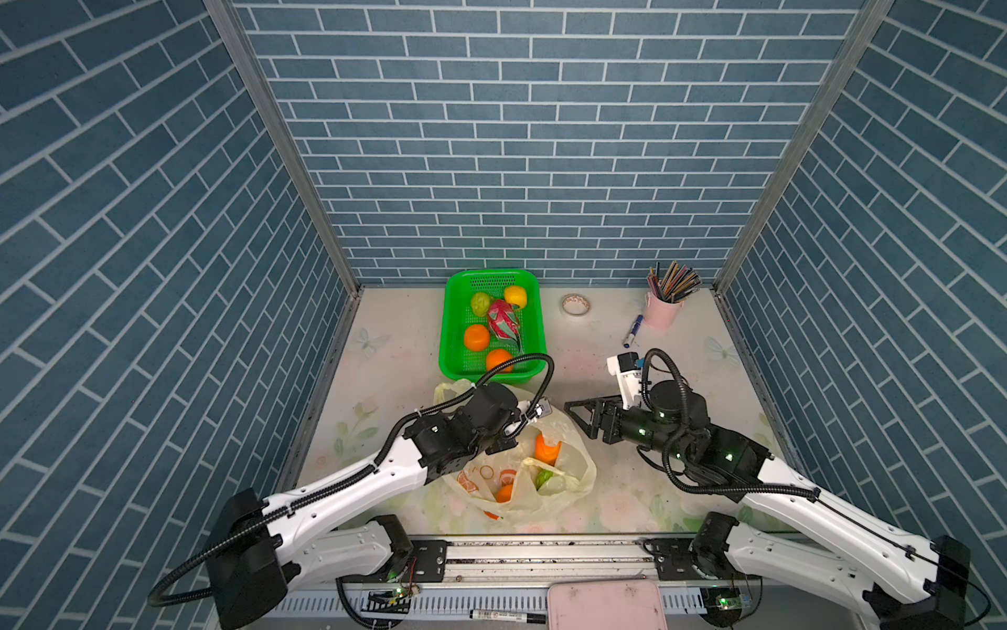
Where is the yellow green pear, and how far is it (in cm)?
(481, 303), 110.9 cm
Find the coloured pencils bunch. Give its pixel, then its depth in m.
(674, 285), 1.076 m
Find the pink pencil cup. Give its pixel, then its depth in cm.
(659, 315), 110.6 cm
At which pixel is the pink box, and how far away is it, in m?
(607, 605), 0.688 m
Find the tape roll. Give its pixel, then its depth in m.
(575, 305), 1.188 m
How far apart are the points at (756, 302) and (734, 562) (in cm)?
72.6
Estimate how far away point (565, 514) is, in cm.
80.8
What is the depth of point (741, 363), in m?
1.07
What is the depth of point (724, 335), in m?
1.13
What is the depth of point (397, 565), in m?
0.65
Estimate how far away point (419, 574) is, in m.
0.74
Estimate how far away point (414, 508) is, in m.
0.82
